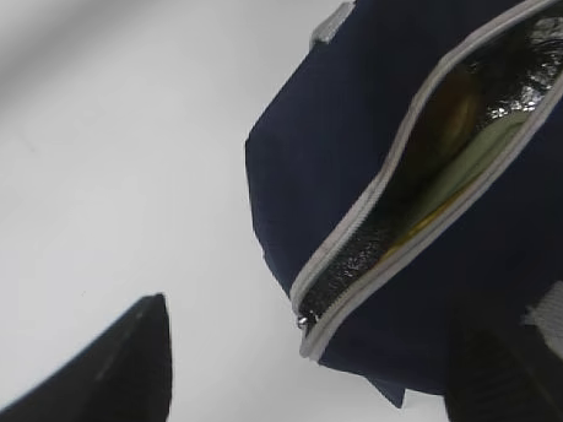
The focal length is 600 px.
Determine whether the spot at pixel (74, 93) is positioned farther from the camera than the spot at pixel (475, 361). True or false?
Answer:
True.
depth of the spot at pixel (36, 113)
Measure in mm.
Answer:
Depth: 508 mm.
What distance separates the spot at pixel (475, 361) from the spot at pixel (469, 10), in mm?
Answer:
approx 189 mm
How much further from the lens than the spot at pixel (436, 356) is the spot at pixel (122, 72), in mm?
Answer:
It's 283 mm deeper.
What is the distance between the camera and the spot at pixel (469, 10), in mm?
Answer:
Around 248 mm.
